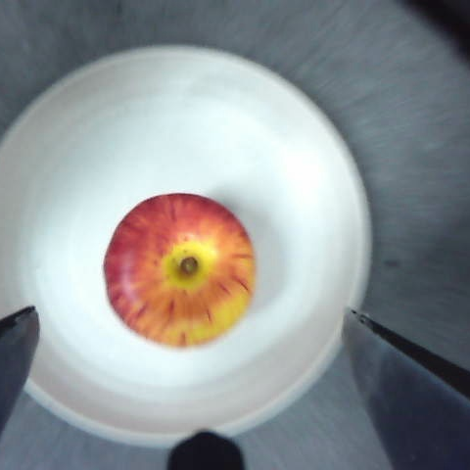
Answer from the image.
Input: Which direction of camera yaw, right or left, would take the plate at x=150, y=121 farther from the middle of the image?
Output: right
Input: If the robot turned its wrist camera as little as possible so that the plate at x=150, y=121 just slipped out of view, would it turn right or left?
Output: right
